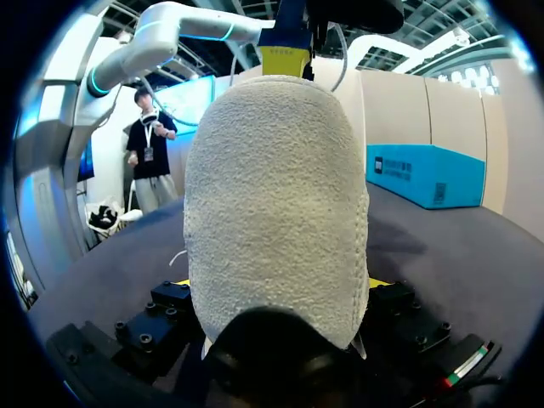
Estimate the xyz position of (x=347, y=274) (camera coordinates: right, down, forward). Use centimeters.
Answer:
(2.0, 2.1, 5.2)

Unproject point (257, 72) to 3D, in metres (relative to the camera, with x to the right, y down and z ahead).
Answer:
(-0.267, -1.417, 1.447)

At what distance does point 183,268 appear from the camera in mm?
161

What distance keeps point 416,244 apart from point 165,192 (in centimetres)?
161.7

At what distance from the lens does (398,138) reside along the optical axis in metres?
1.517

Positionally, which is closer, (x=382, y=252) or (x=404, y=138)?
(x=382, y=252)

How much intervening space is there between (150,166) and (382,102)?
2322 millimetres

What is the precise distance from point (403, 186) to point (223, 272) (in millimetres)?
486

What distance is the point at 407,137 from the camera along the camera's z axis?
145.9cm

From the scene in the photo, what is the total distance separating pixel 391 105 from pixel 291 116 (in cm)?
209.0

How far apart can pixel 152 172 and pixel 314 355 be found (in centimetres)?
159.8

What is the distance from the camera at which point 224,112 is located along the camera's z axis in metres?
0.051

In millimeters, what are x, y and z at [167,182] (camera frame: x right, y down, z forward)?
(-989, -231, 1287)

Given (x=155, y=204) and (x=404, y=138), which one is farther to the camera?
(x=404, y=138)

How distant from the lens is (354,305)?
52 mm

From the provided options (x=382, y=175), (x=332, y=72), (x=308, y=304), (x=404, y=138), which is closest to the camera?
(x=308, y=304)

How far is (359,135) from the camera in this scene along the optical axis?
1.666 m

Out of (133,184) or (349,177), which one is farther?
(133,184)

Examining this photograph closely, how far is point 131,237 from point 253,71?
195.2 centimetres

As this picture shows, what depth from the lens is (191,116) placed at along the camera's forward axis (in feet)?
5.224

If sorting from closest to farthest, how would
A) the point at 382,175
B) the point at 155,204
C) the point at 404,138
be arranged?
the point at 382,175, the point at 155,204, the point at 404,138

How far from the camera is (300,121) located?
5.0 centimetres

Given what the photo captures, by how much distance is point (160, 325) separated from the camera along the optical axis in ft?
0.157
